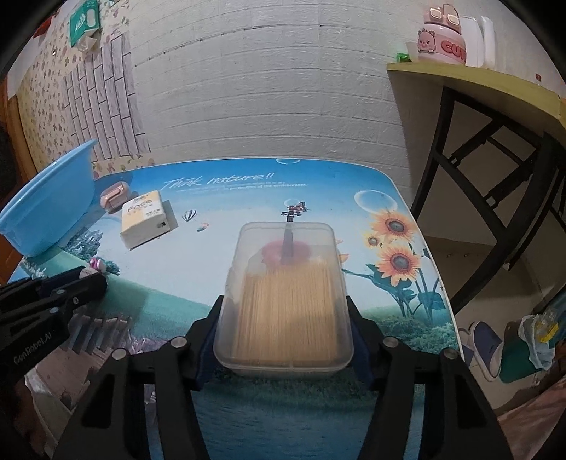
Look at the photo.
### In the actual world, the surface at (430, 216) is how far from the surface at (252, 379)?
Approximately 94.4 centimeters.

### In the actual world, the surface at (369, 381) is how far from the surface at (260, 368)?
Approximately 4.7 centimeters.

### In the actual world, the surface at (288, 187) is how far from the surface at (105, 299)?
Approximately 21.6 centimeters.

